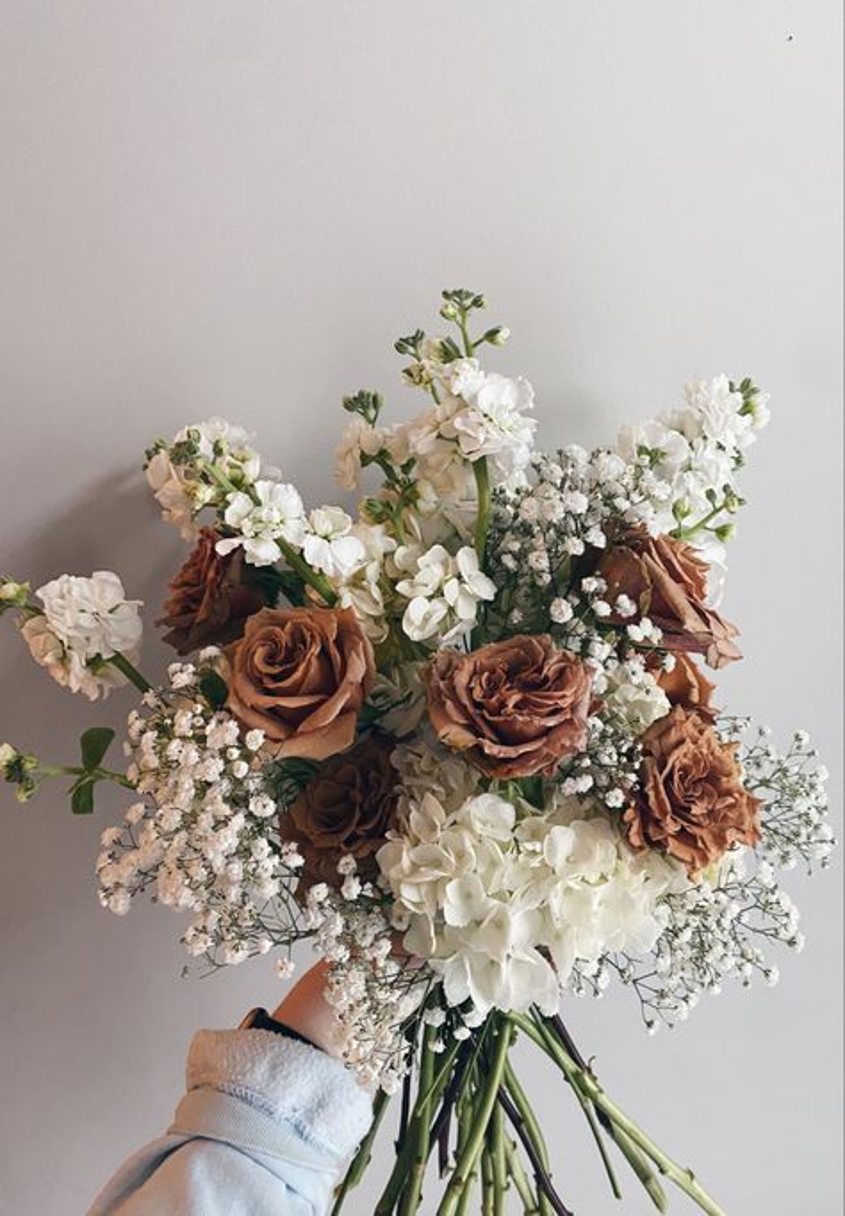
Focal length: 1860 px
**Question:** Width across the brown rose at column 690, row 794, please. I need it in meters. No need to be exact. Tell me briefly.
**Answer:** The brown rose at column 690, row 794 measures 0.09 meters across.

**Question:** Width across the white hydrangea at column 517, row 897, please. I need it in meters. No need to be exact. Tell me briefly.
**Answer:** The white hydrangea at column 517, row 897 measures 0.15 meters across.

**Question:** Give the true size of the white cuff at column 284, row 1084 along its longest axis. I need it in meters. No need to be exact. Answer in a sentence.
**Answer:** The object referred to as the white cuff at column 284, row 1084 is roughly 0.12 meters long.

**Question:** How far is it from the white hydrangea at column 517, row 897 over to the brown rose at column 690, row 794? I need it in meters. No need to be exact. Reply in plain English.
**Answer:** Straight-line distance, the white hydrangea at column 517, row 897 to the brown rose at column 690, row 794: 0.11 meters.

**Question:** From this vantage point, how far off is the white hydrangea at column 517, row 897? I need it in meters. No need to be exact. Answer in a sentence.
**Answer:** The depth of the white hydrangea at column 517, row 897 is 1.05 meters.

